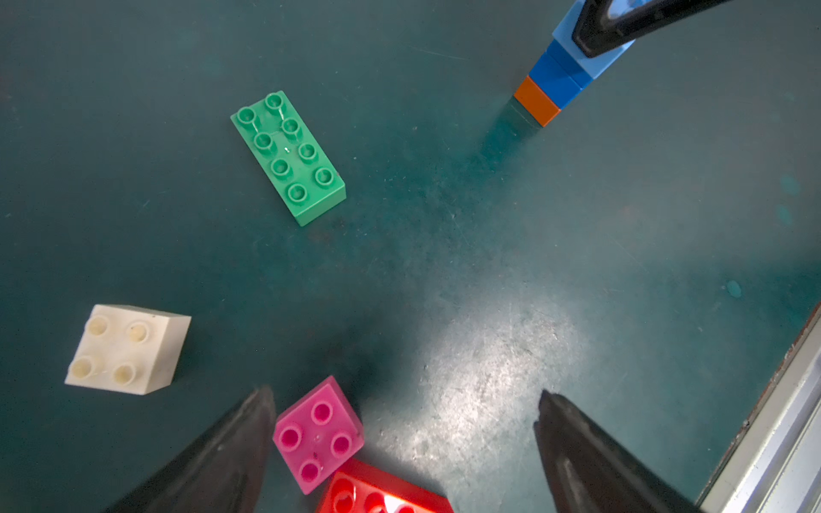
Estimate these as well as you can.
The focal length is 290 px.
For the shortest reach from an image edge to the blue block located at (548, 75), should the arm enter from the right or left edge? Answer: Right
To stop the blue block located at (548, 75) from being pushed sideways into the green brick located at (295, 163), which side of the blue block located at (548, 75) should a stopper go on, right or left, as the camera sees it? Answer: Left
